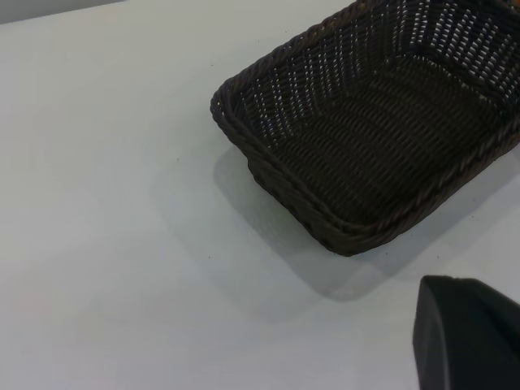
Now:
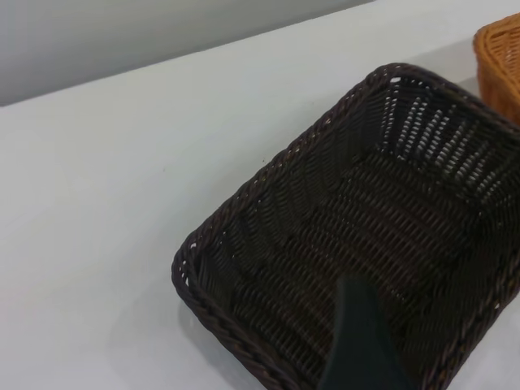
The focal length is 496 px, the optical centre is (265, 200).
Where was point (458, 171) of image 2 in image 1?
[483, 71]
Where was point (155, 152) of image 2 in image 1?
[207, 48]
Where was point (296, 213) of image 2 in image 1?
[326, 94]
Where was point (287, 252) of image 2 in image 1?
[314, 128]
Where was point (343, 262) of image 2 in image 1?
[364, 138]
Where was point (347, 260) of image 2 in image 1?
[368, 137]
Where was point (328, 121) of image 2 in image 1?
[362, 5]
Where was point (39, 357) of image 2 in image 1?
[92, 189]
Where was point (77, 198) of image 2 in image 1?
[136, 78]
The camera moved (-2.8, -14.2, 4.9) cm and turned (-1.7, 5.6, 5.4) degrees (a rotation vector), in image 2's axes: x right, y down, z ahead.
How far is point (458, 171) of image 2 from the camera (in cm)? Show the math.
Same point in image 1: (483, 71)
Lens distortion: small
Without the rotation = (483, 71) rotated by (1.7, -5.6, -5.4) degrees = (416, 43)
Parallax in y = 43 - 171 = -128 px
Pixels from centre = 43 - 200 = -157 px
Depth = (focal length × move down - pixels from centre × move ahead) / parallax = (496 × (-14.2) - (-157) × 4.9) / (-128) = (-7043.2 - (-769.3)) / (-128) = -6273.9 / (-128) = 49.0 cm
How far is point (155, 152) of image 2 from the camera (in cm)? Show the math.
Same point in image 1: (207, 48)
Lens distortion: small
Without the rotation = (207, 48) rotated by (1.7, -5.6, -5.4) degrees = (141, 38)
Parallax in y = 38 - 152 = -114 px
Pixels from centre = 38 - 200 = -162 px
Depth = (focal length × move down - pixels from centre × move ahead) / parallax = (496 × (-14.2) - (-162) × 4.9) / (-114) = (-7043.2 - (-793.8)) / (-114) = -6249.4 / (-114) = 54.8 cm
